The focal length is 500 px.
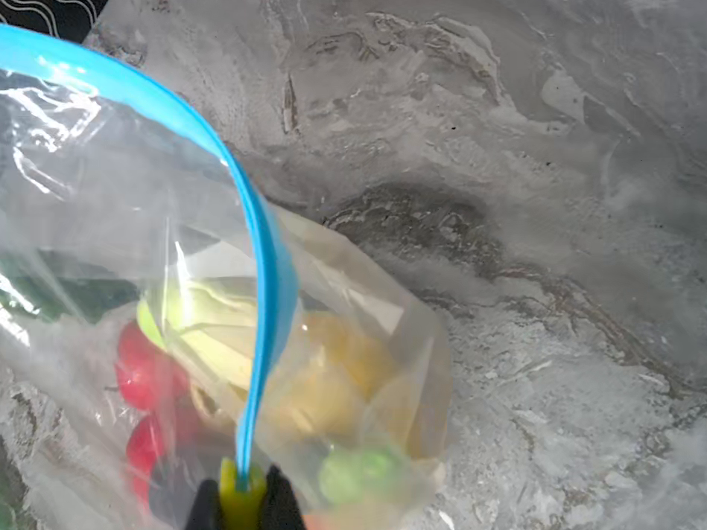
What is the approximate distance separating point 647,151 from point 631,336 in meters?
0.099

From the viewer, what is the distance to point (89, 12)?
0.547 m

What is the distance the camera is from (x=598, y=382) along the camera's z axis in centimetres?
29.9

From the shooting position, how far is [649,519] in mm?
281

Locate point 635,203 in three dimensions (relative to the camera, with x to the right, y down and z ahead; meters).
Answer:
(0.150, -0.034, 0.316)

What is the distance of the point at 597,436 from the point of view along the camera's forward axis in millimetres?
293

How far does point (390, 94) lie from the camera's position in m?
0.372

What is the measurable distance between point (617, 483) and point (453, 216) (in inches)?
5.98

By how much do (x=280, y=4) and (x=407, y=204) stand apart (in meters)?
0.216

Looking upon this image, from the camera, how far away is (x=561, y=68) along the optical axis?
0.344 m

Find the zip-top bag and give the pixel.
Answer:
(32, 191)

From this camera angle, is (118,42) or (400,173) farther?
(118,42)

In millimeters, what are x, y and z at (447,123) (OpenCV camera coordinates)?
(59, -92, 355)

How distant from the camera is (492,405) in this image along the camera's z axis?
30.7 cm

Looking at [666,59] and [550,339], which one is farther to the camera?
[666,59]

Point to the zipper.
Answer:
(172, 98)

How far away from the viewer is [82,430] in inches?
14.61

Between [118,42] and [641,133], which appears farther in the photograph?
[118,42]
